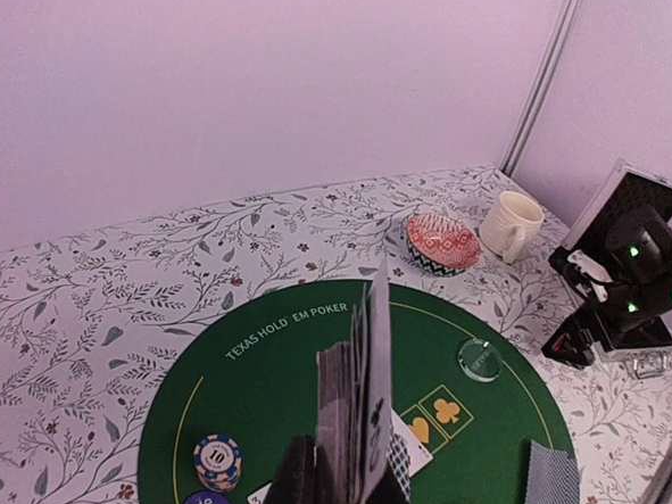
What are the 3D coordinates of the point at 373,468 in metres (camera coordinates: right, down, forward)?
(0.008, 0.043, 0.069)

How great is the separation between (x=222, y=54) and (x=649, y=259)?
56.1 cm

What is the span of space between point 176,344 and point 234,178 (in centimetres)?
29.1

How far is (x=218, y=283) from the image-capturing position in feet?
1.576

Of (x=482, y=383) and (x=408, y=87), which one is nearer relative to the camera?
(x=482, y=383)

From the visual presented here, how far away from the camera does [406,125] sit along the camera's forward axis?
69.4cm

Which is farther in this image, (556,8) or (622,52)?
(556,8)

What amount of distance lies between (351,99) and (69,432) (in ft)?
1.968

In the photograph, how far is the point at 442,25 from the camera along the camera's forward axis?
57.5 cm

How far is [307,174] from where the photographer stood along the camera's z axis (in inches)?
26.00

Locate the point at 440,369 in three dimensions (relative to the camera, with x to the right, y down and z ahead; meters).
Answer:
(0.126, 0.140, 0.440)

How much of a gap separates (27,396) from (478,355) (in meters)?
0.533

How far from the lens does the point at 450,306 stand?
52.2cm

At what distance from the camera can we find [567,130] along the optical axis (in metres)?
0.769

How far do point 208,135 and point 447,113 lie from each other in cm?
46.7

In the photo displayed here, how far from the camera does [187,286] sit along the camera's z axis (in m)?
0.467

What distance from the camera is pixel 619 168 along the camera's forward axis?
1.585ft

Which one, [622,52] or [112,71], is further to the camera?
[622,52]

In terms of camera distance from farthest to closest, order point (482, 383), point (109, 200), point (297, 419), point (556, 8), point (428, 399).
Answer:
point (556, 8) > point (109, 200) > point (482, 383) > point (428, 399) > point (297, 419)

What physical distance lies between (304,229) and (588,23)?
2.546 ft

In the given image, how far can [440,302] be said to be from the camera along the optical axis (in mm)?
524

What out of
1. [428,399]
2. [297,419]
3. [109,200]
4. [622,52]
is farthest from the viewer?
[622,52]

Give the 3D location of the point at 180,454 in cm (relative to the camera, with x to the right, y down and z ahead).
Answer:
(-14.7, 19.1, 31.1)
